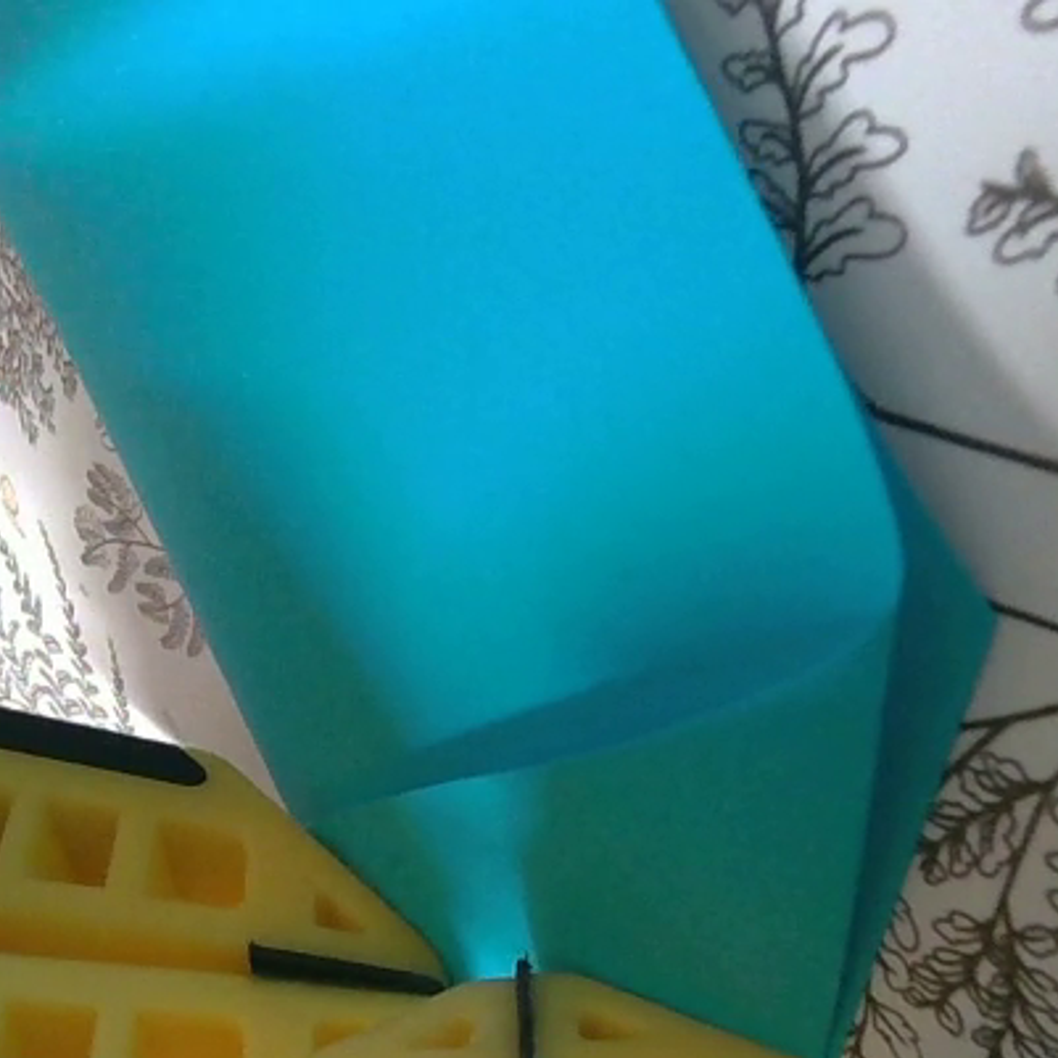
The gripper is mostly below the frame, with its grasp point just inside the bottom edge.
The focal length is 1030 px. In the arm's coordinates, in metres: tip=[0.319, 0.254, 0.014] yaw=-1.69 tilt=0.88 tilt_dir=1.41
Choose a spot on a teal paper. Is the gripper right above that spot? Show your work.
Teal paper: pixel (439, 328)
Where the gripper would land: (557, 1005)
Gap right in the image ≈ -0.011 m
Gap up in the image ≈ 0.060 m
Image right, in the arm's axes = (cos(yaw), sin(yaw)) = (cos(-1.69), sin(-1.69)) = (-0.119, -0.993)
Image up, in the arm's axes = (-sin(yaw), cos(yaw)) = (0.993, -0.119)
Move = gap right * image right + gap up * image up = -0.011 * (-0.119, -0.993) + 0.060 * (0.993, -0.119) = (0.061, 0.004) m
Goal = tip + move = (0.319, 0.254) + (0.061, 0.004) = (0.380, 0.258) m
Distance to move = sqrt(0.061^2 + 0.004^2) = 0.061 m
Lined up (within 0.02 m)? 0.061 >= 0.02, so no
